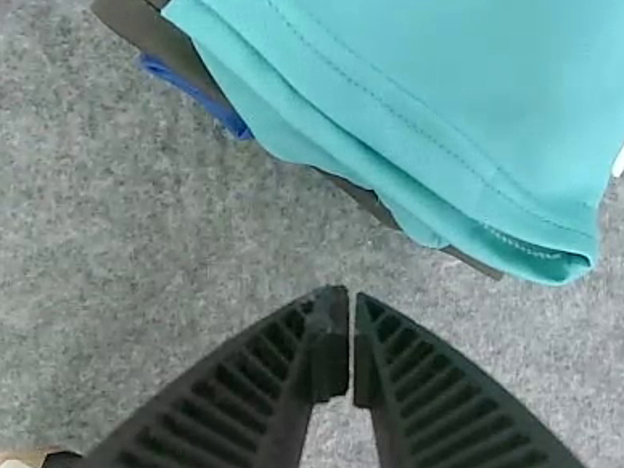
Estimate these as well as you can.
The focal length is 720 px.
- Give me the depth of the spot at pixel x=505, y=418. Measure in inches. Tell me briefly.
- Seen from the camera, the spot at pixel x=505, y=418 lies at a depth of 4.0in.
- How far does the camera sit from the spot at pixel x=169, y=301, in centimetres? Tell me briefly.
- Along the camera's viewing axis, the spot at pixel x=169, y=301 is 27.7cm out.
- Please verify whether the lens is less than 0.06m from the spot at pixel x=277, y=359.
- no
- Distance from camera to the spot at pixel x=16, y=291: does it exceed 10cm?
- yes
